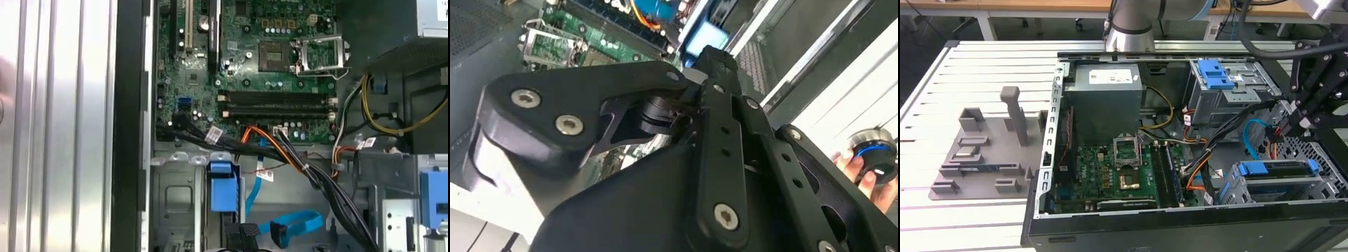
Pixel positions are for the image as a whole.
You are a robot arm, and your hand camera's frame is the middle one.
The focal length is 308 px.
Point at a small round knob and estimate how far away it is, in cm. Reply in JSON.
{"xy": [873, 150], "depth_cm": 42.8}
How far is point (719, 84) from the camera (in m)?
0.127
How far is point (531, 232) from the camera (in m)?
0.064
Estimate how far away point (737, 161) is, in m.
0.081
